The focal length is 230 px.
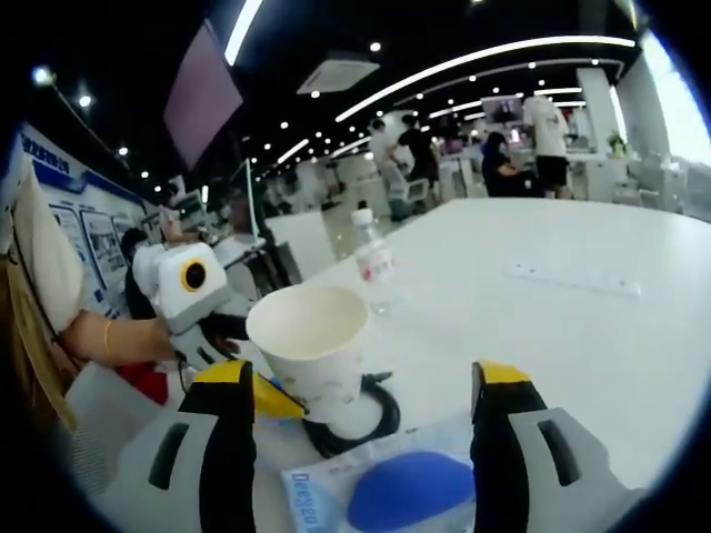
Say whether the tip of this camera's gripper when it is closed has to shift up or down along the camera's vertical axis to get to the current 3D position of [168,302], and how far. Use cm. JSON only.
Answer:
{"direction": "up", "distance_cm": 2.3}

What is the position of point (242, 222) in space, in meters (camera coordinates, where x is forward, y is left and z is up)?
(0.684, 0.376, 0.127)

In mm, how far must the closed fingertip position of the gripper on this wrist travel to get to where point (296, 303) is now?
62

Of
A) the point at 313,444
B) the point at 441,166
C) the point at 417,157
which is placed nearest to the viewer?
the point at 313,444

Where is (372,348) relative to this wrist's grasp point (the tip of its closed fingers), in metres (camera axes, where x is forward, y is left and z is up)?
(0.200, -0.007, -0.070)

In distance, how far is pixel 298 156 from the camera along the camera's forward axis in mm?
4492

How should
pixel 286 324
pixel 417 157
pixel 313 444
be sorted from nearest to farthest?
pixel 286 324
pixel 313 444
pixel 417 157

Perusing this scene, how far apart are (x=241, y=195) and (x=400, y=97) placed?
503.0cm

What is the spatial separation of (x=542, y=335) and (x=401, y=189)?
293.2 centimetres

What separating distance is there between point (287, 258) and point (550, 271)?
1.791 m

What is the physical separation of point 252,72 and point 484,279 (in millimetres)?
3232

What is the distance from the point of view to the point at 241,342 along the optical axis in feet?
1.409

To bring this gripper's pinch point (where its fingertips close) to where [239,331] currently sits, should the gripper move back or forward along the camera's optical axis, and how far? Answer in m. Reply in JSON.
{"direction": "forward", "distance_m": 0.069}

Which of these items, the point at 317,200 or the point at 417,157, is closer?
the point at 417,157

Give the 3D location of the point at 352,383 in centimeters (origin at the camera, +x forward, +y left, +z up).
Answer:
(12.1, 0.4, -6.9)

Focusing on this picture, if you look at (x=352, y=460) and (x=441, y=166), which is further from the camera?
(x=441, y=166)

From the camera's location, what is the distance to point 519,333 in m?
0.249

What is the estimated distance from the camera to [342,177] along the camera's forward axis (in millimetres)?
4693

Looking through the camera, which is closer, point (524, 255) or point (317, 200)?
point (524, 255)

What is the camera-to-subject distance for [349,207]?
4831mm

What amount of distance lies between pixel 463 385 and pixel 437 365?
0.156ft

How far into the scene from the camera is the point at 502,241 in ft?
1.640

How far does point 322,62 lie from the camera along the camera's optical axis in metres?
2.030

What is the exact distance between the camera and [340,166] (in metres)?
4.600

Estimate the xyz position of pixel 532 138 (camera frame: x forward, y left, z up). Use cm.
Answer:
(163.7, -172.0, 123.9)

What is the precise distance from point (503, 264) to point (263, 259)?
1.538 m

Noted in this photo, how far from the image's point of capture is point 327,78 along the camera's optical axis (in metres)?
2.452
